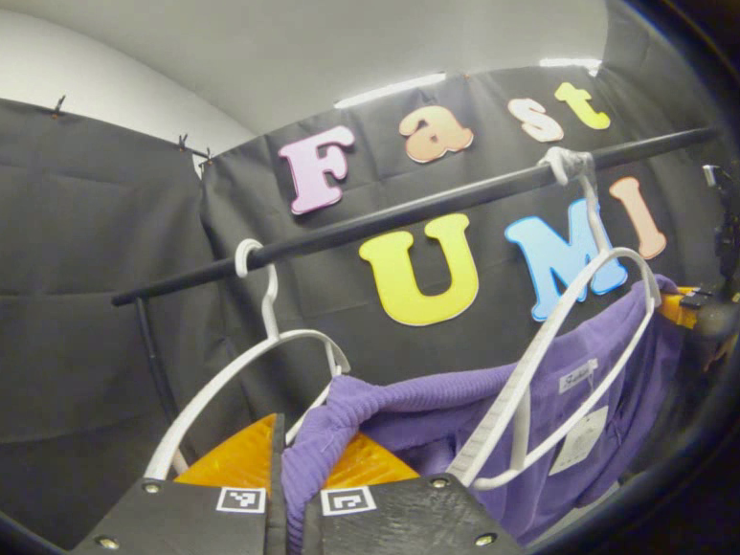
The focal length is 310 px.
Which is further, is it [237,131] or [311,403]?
[237,131]

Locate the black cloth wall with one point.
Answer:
(11, 307)

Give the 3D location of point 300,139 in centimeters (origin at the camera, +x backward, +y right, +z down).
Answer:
(-96.3, -22.5, -55.7)

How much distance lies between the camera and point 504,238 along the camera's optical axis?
2.656 ft

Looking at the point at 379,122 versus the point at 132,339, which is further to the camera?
the point at 379,122

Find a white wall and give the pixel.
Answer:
[56, 74]

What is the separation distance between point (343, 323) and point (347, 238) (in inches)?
26.55

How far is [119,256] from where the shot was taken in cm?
59.8

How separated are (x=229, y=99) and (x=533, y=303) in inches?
94.67

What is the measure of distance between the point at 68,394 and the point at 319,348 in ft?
2.180

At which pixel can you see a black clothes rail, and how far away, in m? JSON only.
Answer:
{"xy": [402, 218], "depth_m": 0.208}

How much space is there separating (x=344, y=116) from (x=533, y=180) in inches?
38.70

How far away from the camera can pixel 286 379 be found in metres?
0.835

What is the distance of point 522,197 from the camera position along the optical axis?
2.661 feet

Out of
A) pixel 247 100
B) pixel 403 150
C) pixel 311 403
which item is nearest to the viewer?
pixel 311 403

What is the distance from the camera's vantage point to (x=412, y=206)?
0.670 ft

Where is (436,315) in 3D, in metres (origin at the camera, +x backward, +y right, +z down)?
(-0.824, 0.184, 0.117)

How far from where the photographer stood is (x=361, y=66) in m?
1.862

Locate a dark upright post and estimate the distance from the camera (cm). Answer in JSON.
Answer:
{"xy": [152, 360], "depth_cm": 26.3}

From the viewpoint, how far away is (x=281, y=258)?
0.227 m

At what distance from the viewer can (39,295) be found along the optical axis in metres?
0.360
